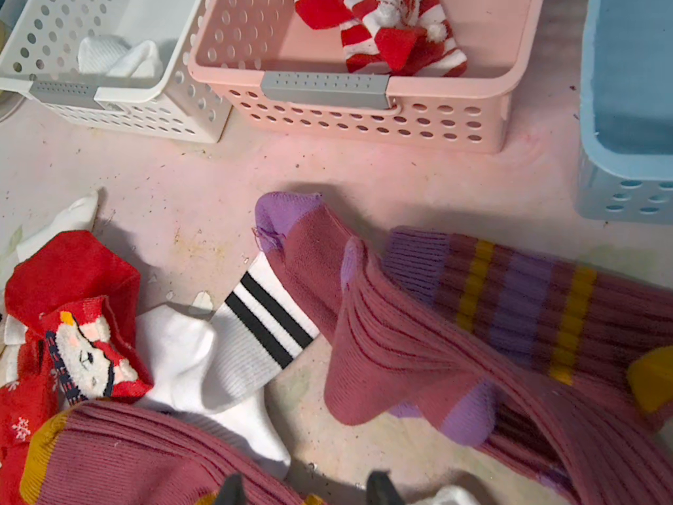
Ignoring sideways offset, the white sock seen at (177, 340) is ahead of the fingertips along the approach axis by 8 inches.
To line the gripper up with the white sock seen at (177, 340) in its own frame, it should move 3 inches to the left and 5 inches down.
